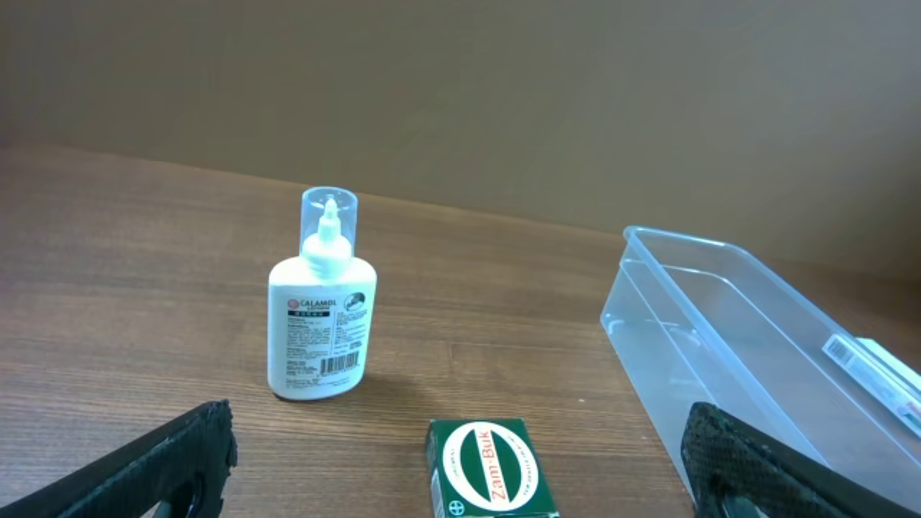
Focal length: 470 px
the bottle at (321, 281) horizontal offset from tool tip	Left 8 centimeters.
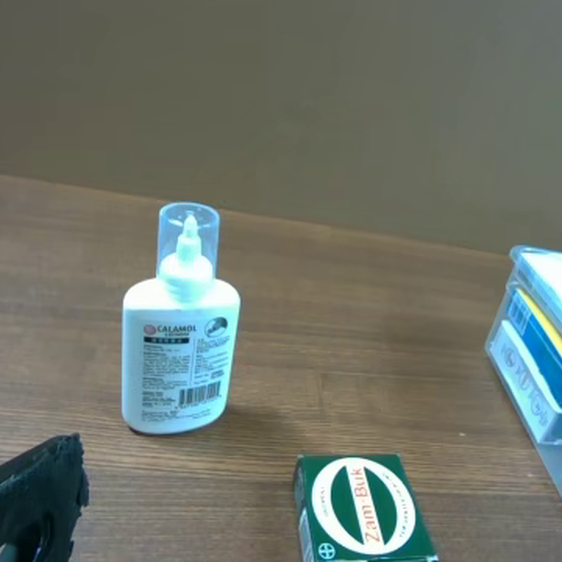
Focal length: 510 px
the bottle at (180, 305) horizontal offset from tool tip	Left 8 centimeters.
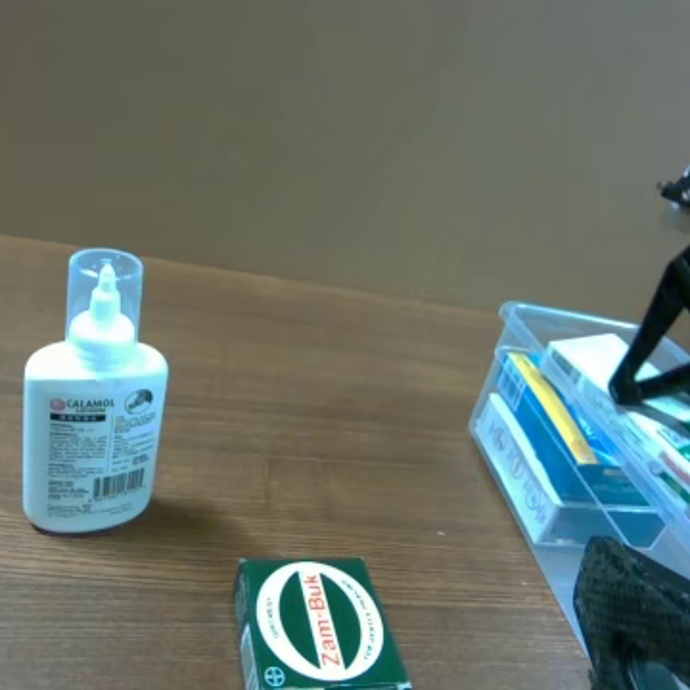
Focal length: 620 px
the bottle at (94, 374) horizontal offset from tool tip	Left 8 centimeters.
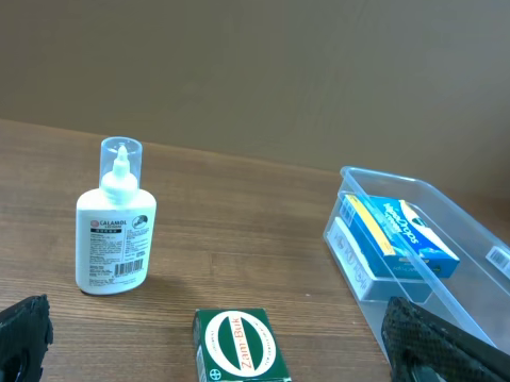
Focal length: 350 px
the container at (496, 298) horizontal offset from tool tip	Right 28 centimeters.
